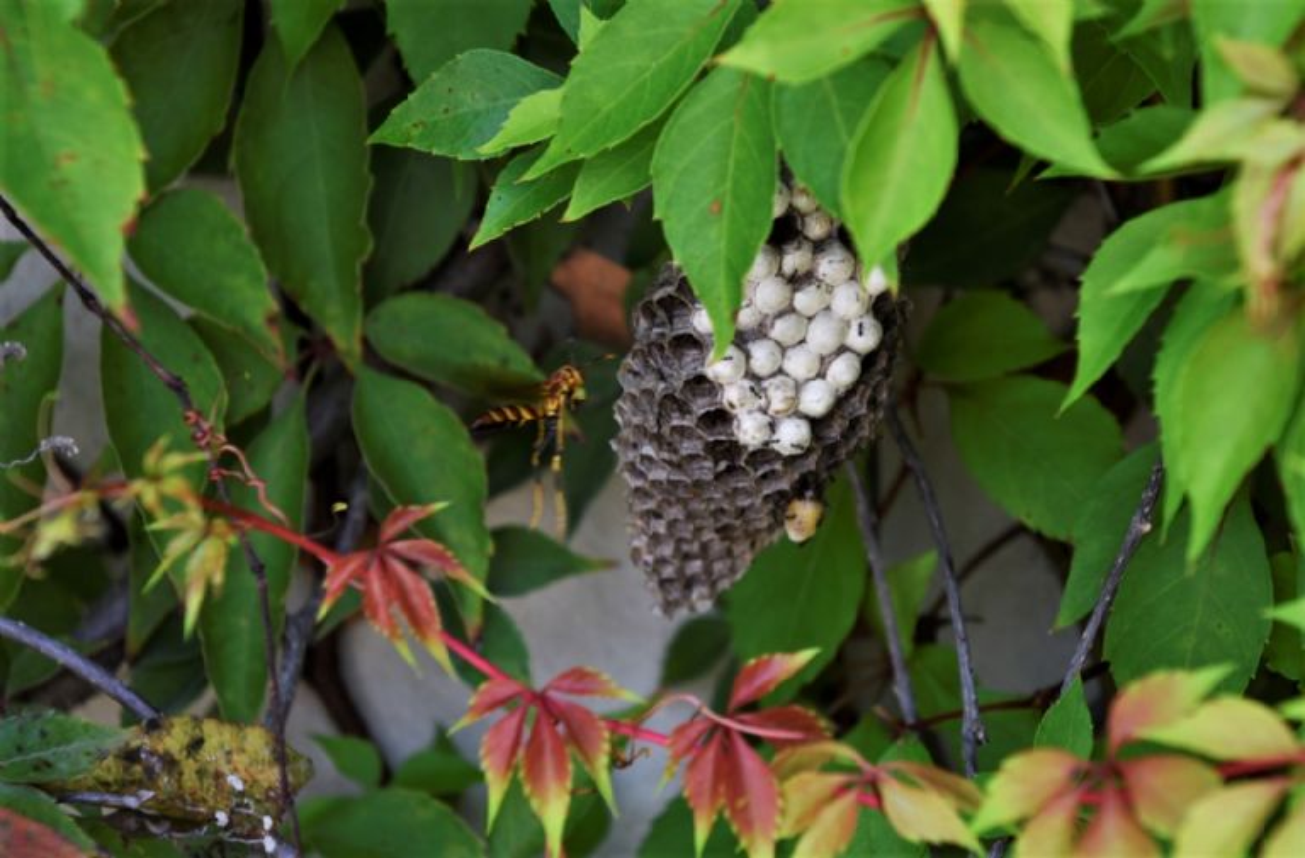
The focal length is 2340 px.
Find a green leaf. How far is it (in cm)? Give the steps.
Location: (310, 180)
Edges: (276, 45), (347, 361)
Apparent span = sqrt((347 - 276)^2 + (361 - 45)^2) = 324 px
True span ≈ 5.2 cm
Depth = focal length * true span / apparent span = 2340 * 5.2 / 324 = 37.6 cm
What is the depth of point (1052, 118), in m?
0.243
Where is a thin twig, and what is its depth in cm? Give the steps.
Location: (952, 597)
Edges: (891, 403), (976, 770)
Apparent span = sqrt((976 - 891)^2 + (770 - 403)^2) = 377 px
True span ≈ 5.3 cm
Depth = focal length * true span / apparent span = 2340 * 5.3 / 377 = 32.9 cm
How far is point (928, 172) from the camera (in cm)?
24.6
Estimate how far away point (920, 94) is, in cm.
24.6
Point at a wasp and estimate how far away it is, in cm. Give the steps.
Location: (547, 434)
Edges: (537, 525), (558, 367)
Apparent span = sqrt((558 - 537)^2 + (525 - 367)^2) = 159 px
True span ≈ 2.5 cm
Depth = focal length * true span / apparent span = 2340 * 2.5 / 159 = 36.8 cm
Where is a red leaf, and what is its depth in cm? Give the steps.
Location: (500, 756)
Edges: (486, 829), (514, 709)
Apparent span = sqrt((514 - 486)^2 + (829 - 709)^2) = 123 px
True span ≈ 1.5 cm
Depth = focal length * true span / apparent span = 2340 * 1.5 / 123 = 28.5 cm
